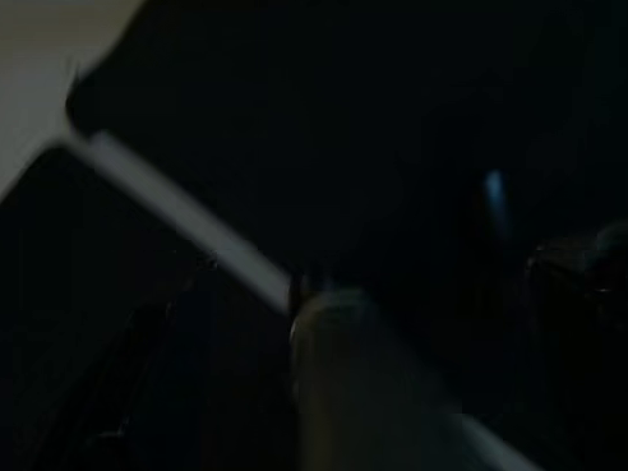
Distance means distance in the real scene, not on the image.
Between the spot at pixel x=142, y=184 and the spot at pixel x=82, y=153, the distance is 7 centimetres.
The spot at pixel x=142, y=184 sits 55 centimetres from the camera.
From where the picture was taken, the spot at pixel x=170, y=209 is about 55 centimetres away.
